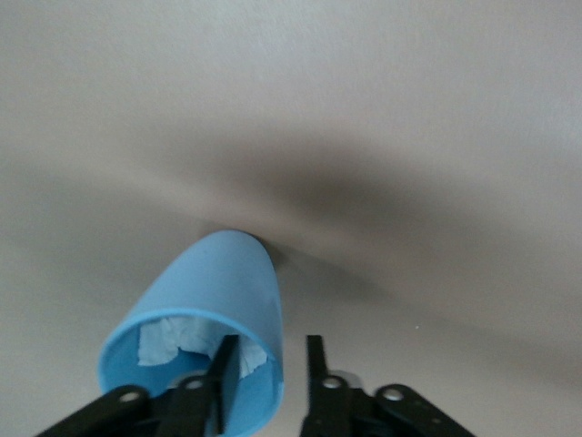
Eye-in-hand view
depth of the surface at x=487, y=121:
20.9 cm
the light blue tapered cup vs the surface at x=32, y=390 farther:
The surface at x=32, y=390
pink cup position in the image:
Not in the image
